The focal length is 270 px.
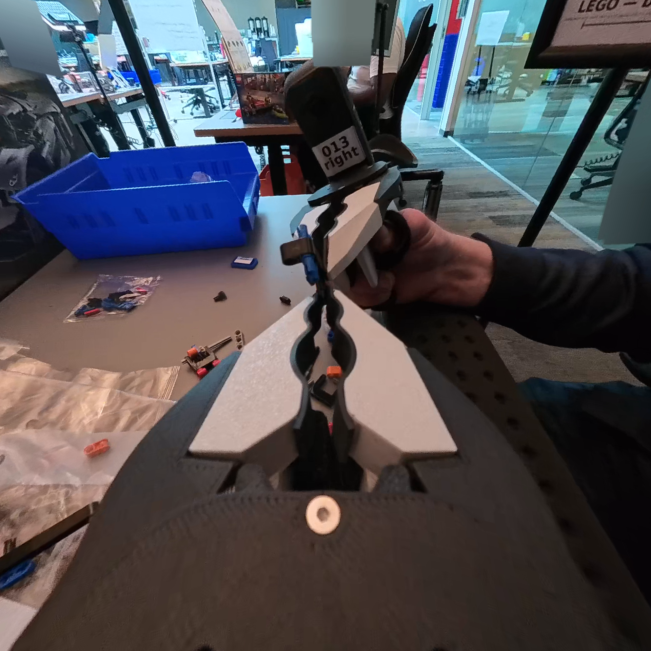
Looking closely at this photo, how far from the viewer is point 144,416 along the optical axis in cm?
24.2

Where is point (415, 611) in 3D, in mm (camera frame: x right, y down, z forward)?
(13, 41, 39)

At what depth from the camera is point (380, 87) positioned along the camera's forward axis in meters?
1.348

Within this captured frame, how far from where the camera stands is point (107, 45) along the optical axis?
2.294 meters

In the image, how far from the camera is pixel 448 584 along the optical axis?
41 millimetres

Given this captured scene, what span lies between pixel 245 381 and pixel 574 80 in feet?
16.367

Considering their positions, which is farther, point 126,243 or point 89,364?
point 126,243

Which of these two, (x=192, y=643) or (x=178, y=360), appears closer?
(x=192, y=643)

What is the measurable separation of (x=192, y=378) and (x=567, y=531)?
0.303 meters

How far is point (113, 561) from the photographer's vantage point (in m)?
0.047

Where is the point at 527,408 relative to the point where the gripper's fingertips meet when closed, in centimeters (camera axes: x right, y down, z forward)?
(16.0, 8.1, 6.4)

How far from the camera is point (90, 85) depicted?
2.160 meters

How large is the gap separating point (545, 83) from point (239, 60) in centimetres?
382.1

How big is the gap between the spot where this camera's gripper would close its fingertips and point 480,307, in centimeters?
21.2

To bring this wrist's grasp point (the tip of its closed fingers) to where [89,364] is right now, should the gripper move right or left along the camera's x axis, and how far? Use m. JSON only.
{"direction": "left", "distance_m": 0.248}

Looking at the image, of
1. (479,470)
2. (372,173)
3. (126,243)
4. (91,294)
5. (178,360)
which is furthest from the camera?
(126,243)

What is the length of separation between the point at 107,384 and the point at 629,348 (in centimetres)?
53.5

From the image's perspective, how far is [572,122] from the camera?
2.995 metres

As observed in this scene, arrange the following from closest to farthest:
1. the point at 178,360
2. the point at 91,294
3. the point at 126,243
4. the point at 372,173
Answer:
the point at 372,173 < the point at 178,360 < the point at 91,294 < the point at 126,243

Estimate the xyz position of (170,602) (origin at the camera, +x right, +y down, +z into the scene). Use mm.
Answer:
(-23, 40, 40)

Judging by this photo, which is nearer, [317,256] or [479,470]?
[479,470]

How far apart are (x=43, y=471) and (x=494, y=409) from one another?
1.120ft

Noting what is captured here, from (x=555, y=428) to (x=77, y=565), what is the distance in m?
0.441

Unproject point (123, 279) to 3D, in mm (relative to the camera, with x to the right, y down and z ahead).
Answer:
(-284, -65, 383)

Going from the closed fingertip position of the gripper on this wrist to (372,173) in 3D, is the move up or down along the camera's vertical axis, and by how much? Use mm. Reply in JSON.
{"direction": "up", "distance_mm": 103}

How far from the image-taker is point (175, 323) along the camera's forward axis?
325mm

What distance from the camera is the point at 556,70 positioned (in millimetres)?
3262
